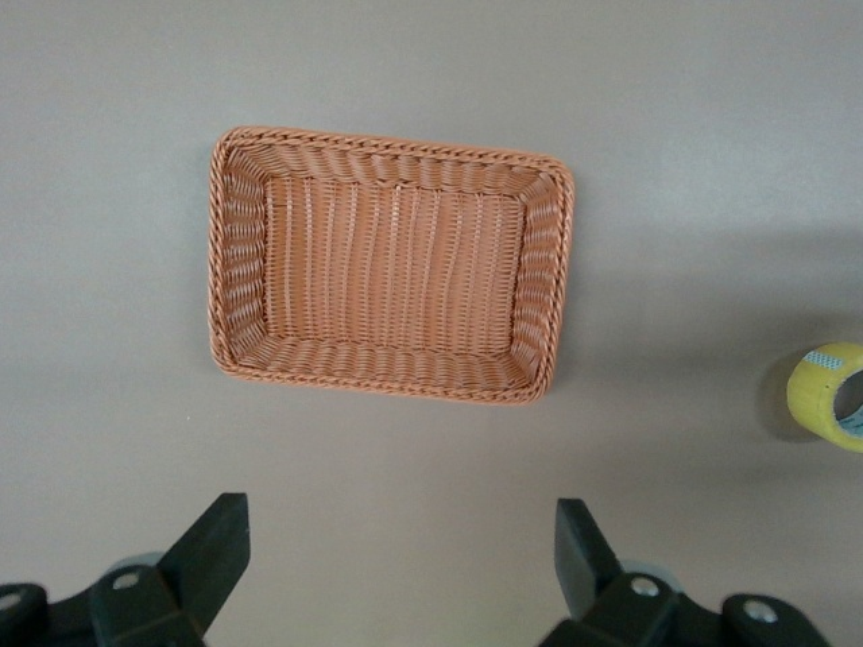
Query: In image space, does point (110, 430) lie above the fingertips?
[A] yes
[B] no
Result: A
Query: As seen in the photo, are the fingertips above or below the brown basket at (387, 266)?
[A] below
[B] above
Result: A
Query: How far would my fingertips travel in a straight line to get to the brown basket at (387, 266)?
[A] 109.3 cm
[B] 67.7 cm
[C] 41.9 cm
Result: C
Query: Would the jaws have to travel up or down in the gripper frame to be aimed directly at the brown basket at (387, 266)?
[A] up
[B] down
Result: A
